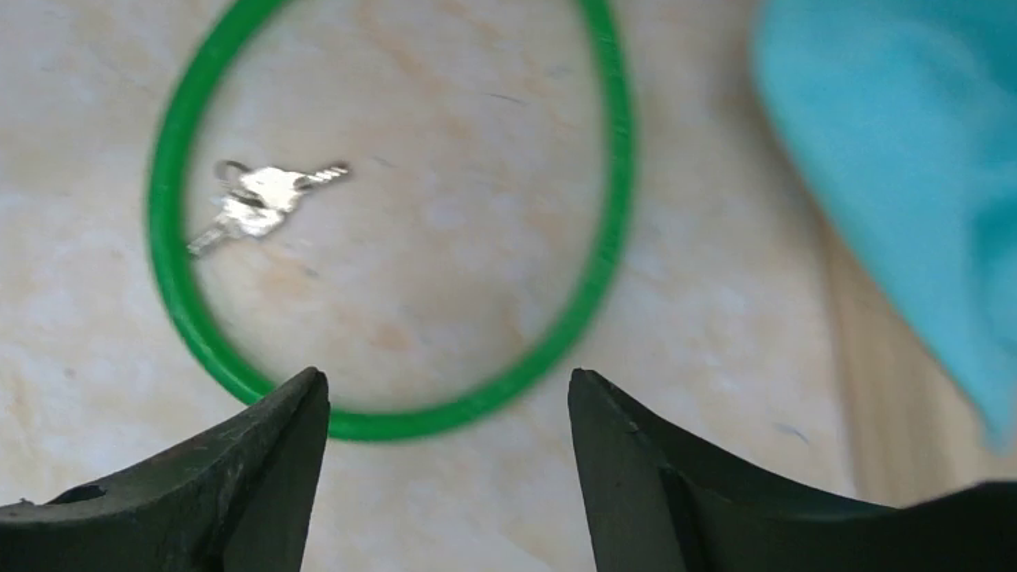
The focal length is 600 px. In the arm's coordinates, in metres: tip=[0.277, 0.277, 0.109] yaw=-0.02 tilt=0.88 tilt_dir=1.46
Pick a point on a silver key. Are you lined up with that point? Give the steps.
Silver key: pixel (268, 190)
Where the gripper would land if it went straight down: (430, 348)
Error right in the image ≈ -0.065 m
Error up in the image ≈ 0.063 m
Image right, in the arm's axes = (cos(yaw), sin(yaw)) = (cos(-0.02), sin(-0.02)) = (1.000, -0.020)
Image up, in the arm's axes = (-sin(yaw), cos(yaw)) = (0.020, 1.000)
Move = error right · image right + error up · image up = -0.065 · (1.000, -0.020) + 0.063 · (0.020, 1.000) = (-0.064, 0.064) m
Goal = tip + move = (0.277, 0.277) + (-0.064, 0.064) = (0.213, 0.341) m
Length of the move = √((-0.064)² + 0.064²) = 0.091 m
Lined up (within 0.02 m)? 0.091 ≥ 0.02, so no
